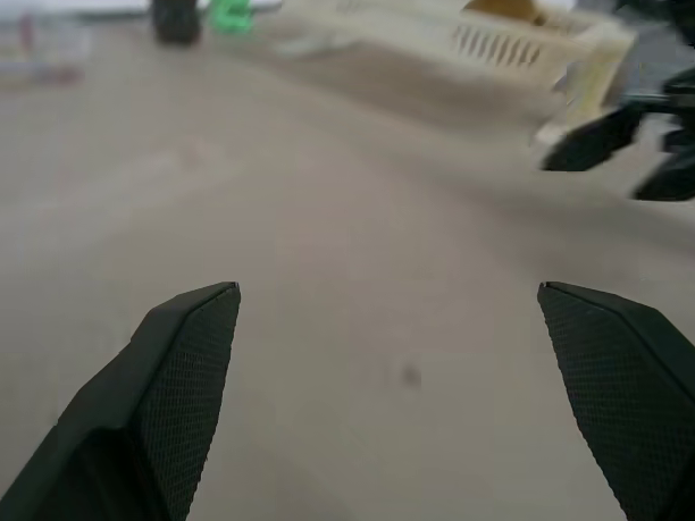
(1) distance camera point (69, 75)
(A) 68.2 centimeters (B) 19.8 centimeters (C) 10.7 centimeters (D) 36.8 centimeters
Solution: (D)
(2) distance camera point (157, 324)
(A) 2.4 centimeters (B) 7.3 centimeters (C) 4.2 centimeters
Solution: (B)
(3) Which one is farther, camera-wise: point (679, 127) or point (31, 53)?
(A) point (31, 53) (B) point (679, 127)
Solution: (A)
(4) distance camera point (394, 119)
(A) 8.8 centimeters (B) 39.0 centimeters (C) 4.2 centimeters (D) 18.5 centimeters
Solution: (B)
(5) I'd like the distance from the camera to point (555, 346).
(A) 39.1 centimeters (B) 9.3 centimeters (C) 80.0 centimeters (D) 19.1 centimeters
Solution: (B)
